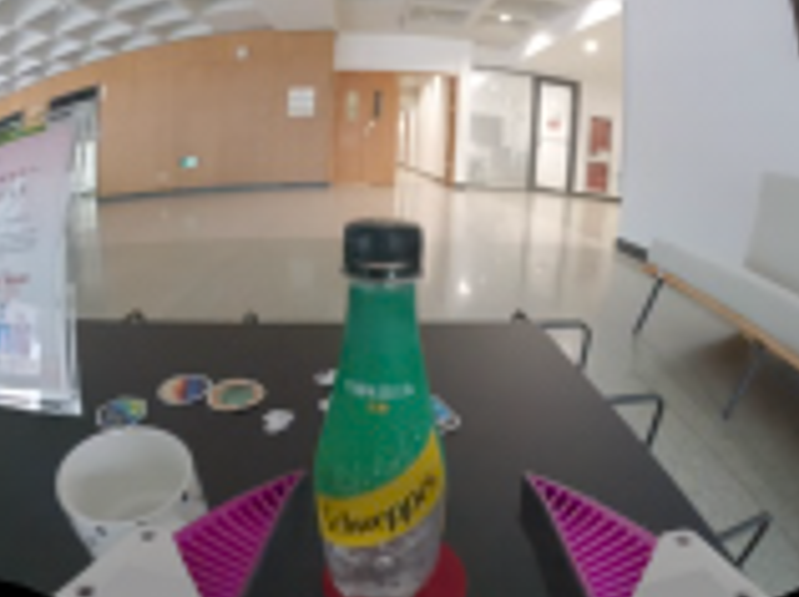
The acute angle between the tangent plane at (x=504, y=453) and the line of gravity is 90°.
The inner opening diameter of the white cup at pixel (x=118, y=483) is 3.2 inches.
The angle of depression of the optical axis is 18°.
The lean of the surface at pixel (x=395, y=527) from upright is 1°.
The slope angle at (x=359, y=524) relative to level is 89°.
